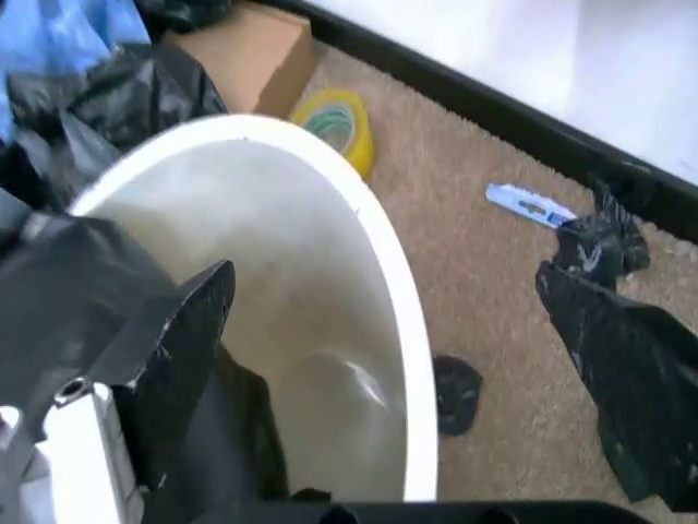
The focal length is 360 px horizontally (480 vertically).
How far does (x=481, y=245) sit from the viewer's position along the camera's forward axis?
0.429 meters

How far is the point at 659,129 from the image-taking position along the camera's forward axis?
0.326m

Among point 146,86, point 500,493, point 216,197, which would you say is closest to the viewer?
point 216,197

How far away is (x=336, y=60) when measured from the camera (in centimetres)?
60.4

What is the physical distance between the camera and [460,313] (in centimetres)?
40.9

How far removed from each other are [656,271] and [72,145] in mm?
682

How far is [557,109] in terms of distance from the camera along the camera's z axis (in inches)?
15.28

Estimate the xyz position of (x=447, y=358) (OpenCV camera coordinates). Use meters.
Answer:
(0.115, 0.078, 0.395)

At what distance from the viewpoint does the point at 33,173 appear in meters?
0.492

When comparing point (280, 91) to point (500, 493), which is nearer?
point (500, 493)

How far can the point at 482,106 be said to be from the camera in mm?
453

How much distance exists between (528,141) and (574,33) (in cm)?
11.7

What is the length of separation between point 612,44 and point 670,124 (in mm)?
78

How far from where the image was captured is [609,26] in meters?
0.303

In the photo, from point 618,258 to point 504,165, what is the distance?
0.487 feet

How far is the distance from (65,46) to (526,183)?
2.165 ft

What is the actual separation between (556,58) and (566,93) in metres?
0.033

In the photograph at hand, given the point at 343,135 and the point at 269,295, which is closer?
the point at 269,295

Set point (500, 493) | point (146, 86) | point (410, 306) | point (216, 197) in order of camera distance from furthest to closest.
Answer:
1. point (146, 86)
2. point (500, 493)
3. point (216, 197)
4. point (410, 306)

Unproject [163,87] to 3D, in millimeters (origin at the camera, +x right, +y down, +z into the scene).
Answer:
(-251, -184, 484)

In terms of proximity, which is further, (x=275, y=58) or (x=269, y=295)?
(x=275, y=58)

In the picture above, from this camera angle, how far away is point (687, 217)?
351 mm

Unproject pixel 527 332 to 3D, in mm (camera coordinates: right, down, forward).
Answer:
(198, 54, 382)
